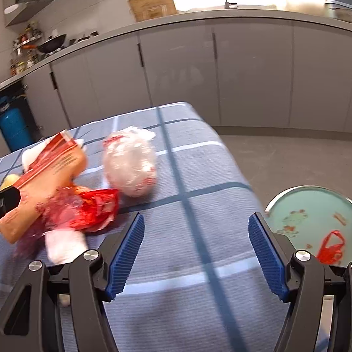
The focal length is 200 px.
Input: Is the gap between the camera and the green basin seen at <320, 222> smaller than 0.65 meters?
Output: Yes.
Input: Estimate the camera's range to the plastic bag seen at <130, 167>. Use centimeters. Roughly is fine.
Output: 22 centimeters.
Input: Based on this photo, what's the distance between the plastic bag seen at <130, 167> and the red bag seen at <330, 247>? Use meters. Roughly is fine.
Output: 0.43 meters.
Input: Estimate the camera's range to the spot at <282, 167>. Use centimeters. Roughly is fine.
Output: 95 centimeters.
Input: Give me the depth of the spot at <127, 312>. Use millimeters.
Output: 144 millimeters.
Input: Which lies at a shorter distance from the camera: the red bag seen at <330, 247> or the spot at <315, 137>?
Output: The red bag seen at <330, 247>.
